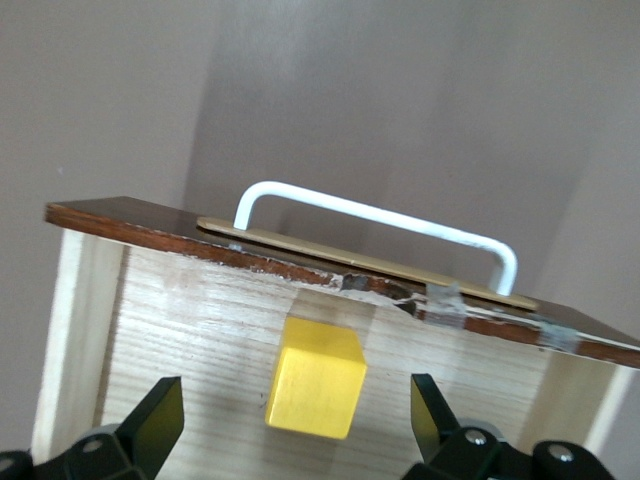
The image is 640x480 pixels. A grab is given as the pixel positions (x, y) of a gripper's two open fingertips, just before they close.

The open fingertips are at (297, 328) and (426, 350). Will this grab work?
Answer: No

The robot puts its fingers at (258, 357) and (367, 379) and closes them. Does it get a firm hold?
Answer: Yes

